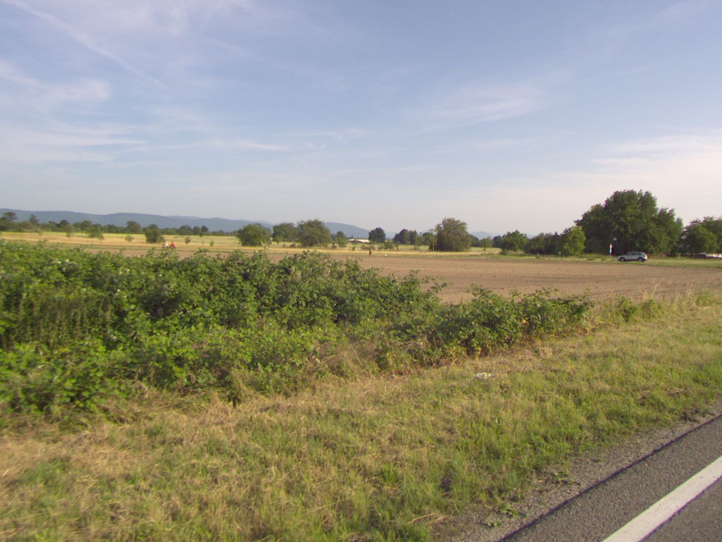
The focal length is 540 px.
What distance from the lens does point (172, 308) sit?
37.7 ft

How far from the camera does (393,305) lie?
45.2 ft

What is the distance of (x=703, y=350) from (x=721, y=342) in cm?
112

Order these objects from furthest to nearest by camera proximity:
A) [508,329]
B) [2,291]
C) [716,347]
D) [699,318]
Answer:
[699,318], [2,291], [508,329], [716,347]

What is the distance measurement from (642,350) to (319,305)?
24.0 feet

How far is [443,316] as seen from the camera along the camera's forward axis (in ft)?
38.4

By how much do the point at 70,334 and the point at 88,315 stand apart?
52 centimetres

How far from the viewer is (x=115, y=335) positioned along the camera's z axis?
10.1 metres

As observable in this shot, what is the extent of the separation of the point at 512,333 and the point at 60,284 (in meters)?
10.4

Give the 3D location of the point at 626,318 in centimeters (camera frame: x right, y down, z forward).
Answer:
(672, 115, 1371)

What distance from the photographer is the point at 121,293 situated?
11.8 metres

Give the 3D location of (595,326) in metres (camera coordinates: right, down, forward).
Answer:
(5.37, 1.22, 12.36)

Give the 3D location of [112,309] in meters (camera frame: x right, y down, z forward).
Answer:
(-5.19, 0.77, 11.24)

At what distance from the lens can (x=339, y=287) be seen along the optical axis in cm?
1294

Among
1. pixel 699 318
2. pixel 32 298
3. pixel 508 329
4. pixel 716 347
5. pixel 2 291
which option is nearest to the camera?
pixel 716 347

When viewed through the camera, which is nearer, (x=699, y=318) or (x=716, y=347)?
(x=716, y=347)

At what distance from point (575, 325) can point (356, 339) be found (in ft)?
17.4

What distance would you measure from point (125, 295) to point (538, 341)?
838 centimetres

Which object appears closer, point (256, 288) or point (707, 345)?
point (707, 345)

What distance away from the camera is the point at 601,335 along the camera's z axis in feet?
33.6

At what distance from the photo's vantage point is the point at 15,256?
15.9 m

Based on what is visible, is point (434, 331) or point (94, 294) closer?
point (434, 331)

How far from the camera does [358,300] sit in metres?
12.9
